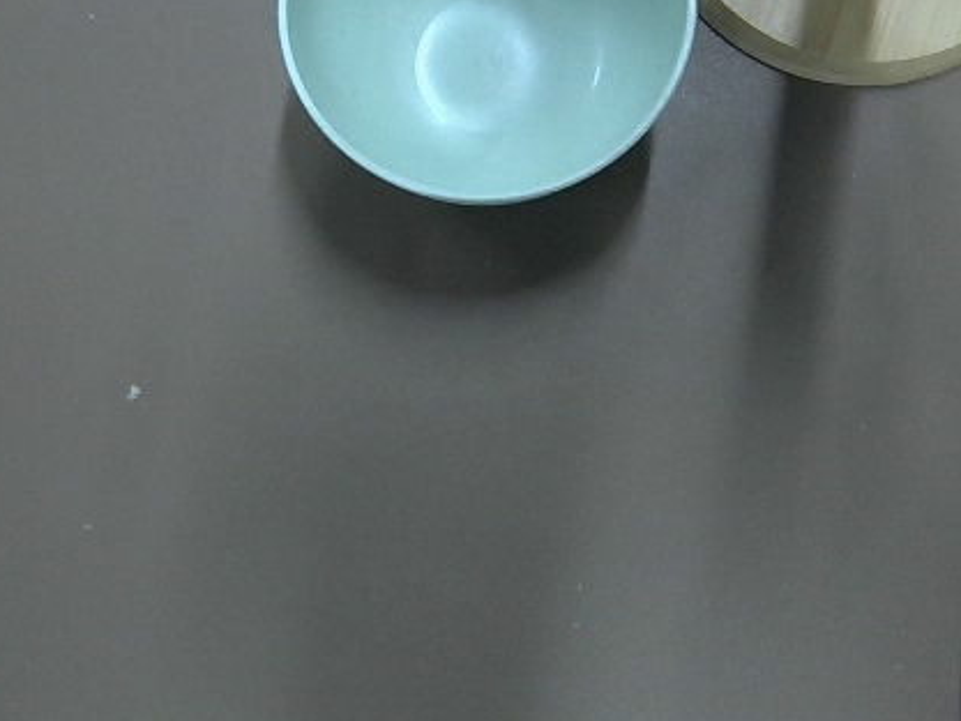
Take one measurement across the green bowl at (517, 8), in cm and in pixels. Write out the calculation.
Real size ≈ 13.3 cm
Opposite edges: (280, 8), (694, 8)
Size in pixels = 694 − 280 = 414 px
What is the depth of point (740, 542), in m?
0.356
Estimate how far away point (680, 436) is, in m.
0.364
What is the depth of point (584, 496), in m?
0.362
